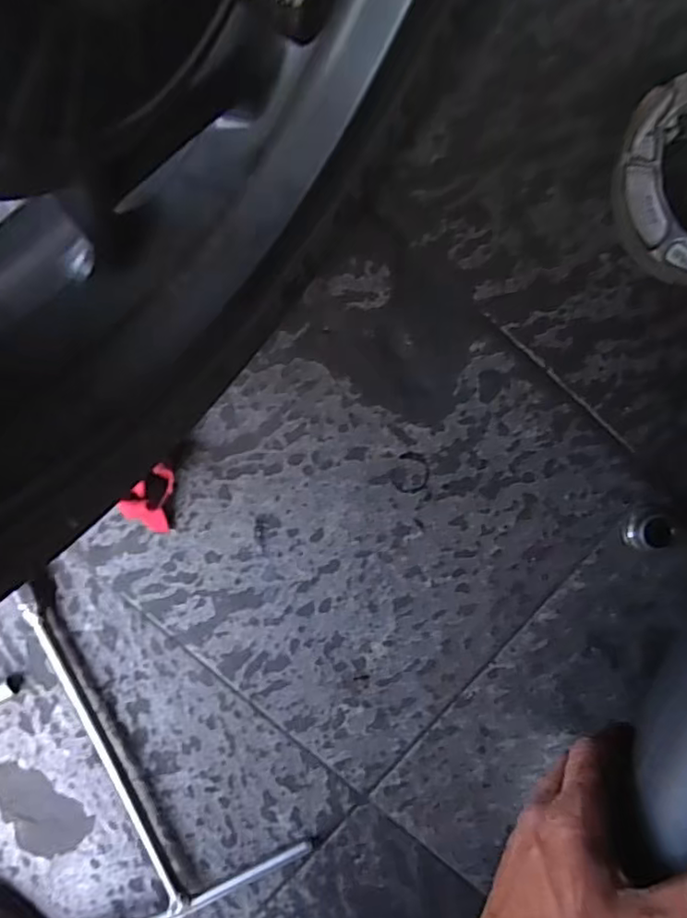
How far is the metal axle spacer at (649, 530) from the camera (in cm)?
41.6
